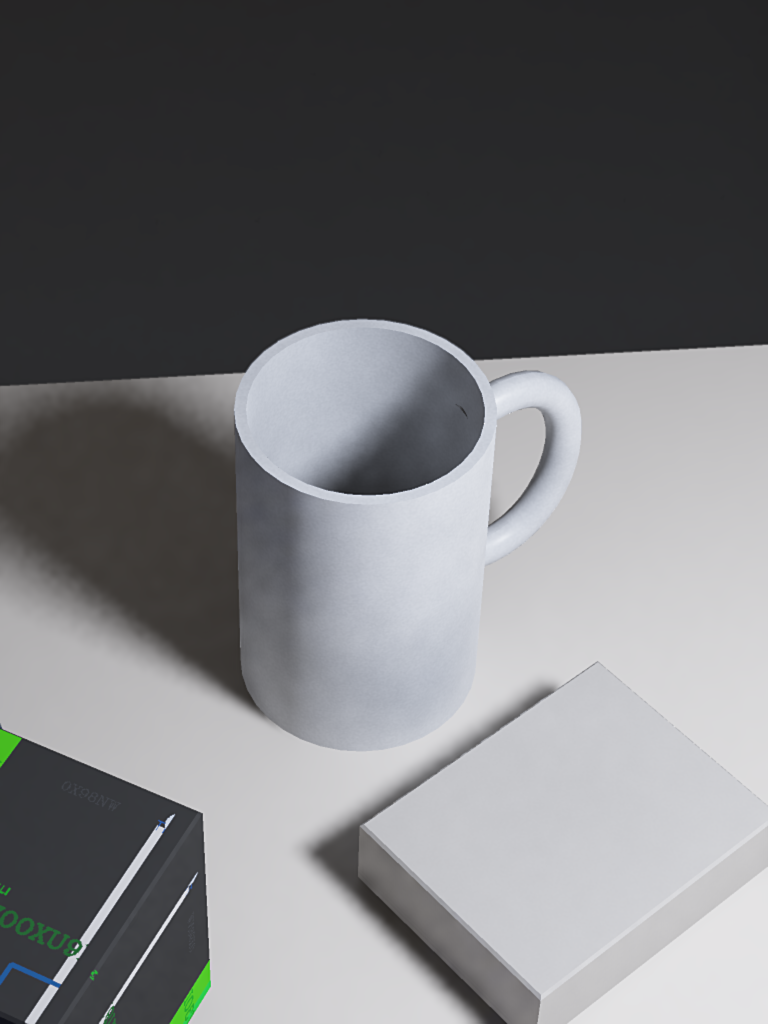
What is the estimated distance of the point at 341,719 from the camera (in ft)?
2.144

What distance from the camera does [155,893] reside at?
0.544m

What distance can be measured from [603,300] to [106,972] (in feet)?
4.152

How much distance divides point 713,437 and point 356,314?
100.1 cm

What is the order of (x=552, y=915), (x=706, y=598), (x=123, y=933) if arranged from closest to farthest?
(x=123, y=933) < (x=552, y=915) < (x=706, y=598)

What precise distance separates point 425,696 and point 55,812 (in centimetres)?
13.4

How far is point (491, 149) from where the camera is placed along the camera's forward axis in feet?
6.122

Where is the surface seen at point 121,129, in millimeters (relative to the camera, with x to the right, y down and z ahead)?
(-201, -293, 1871)

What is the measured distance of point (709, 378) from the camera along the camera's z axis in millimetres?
767

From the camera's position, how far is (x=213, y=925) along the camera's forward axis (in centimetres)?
62.4

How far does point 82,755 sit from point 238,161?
123.4 centimetres

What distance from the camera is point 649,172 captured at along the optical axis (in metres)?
1.852

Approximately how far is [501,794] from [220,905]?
0.078m

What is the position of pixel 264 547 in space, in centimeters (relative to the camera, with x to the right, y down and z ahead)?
(-3.0, 0.9, 62.0)

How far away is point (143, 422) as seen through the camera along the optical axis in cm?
74.7

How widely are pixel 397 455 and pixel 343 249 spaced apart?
113.0 cm

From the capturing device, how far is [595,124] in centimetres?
189.0

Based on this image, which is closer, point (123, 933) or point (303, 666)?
point (123, 933)

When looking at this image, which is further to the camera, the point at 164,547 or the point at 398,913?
the point at 164,547

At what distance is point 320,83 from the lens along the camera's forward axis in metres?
1.916

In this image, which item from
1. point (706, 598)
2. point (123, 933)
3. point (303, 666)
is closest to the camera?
point (123, 933)

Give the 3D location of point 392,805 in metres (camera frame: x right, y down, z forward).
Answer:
(0.002, 0.075, 0.622)
